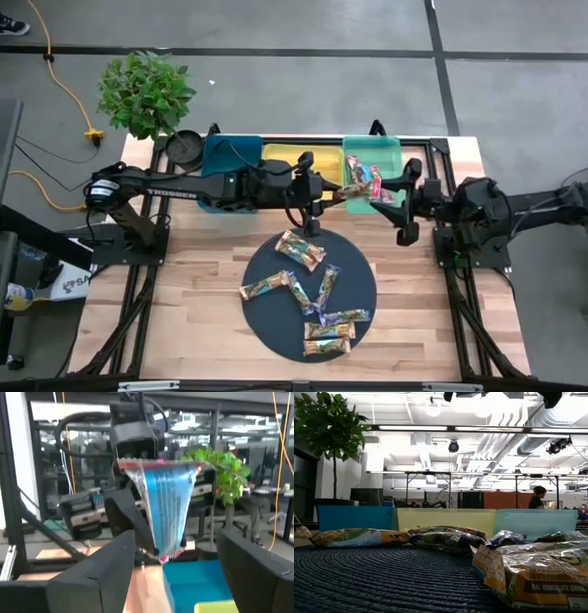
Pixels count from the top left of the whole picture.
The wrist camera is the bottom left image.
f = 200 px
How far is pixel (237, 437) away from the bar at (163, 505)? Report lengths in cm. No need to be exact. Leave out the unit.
393
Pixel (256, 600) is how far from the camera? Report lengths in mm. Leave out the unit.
67
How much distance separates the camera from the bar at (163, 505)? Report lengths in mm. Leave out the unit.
121
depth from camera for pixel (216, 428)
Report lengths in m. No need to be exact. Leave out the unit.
3.46
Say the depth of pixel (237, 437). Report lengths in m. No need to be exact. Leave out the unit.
3.49
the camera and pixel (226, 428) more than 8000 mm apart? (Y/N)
N
